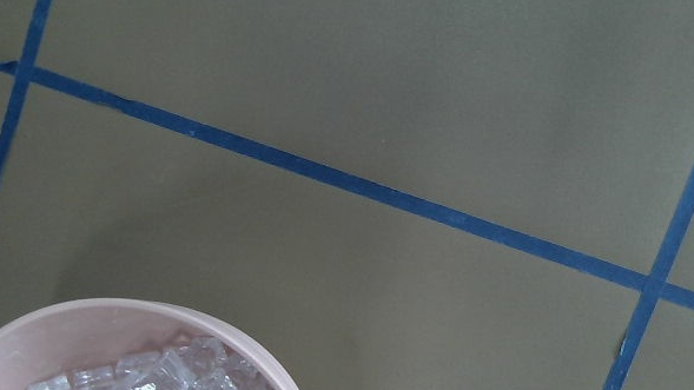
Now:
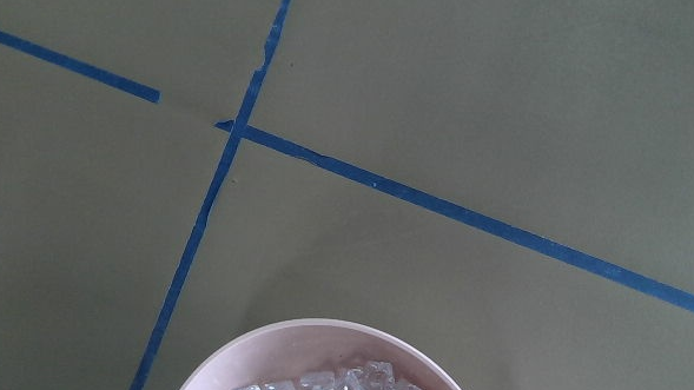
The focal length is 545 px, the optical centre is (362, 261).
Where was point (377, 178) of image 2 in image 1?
[194, 125]
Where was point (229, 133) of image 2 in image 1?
[13, 77]
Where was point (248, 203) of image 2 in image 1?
[44, 161]
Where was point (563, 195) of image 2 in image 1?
[402, 136]
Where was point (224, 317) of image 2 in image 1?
[30, 298]
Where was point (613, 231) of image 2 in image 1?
[456, 175]
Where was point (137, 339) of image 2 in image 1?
out of view
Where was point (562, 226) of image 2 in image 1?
[403, 172]
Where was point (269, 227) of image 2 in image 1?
[72, 189]
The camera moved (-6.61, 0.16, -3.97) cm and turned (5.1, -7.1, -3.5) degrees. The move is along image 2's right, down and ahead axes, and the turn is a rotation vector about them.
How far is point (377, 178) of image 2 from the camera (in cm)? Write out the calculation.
In image 1: (194, 125)
Lens distortion: small
Without the rotation = (194, 125) rotated by (-5.1, 7.1, 3.5) degrees = (275, 171)
Shift in x = 275 - 377 = -102 px
Pixels from centre = 275 - 362 = -87 px
Depth = (focal length × move right - pixels from centre × move ahead) / shift = (545 × (-6.61) - (-87) × (-3.97)) / (-102) = (-3602.45 - 345.39) / (-102) = -3947.84 / (-102) = 38.7 cm
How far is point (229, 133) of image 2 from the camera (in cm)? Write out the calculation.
In image 1: (13, 77)
Lens distortion: small
Without the rotation = (13, 77) rotated by (-5.1, 7.1, 3.5) degrees = (118, 123)
Shift in x = 118 - 229 = -111 px
Pixels from centre = 118 - 362 = -244 px
Depth = (focal length × move right - pixels from centre × move ahead) / shift = (545 × (-6.61) - (-244) × (-3.97)) / (-111) = (-3602.45 - 968.68) / (-111) = -4571.13 / (-111) = 41.2 cm
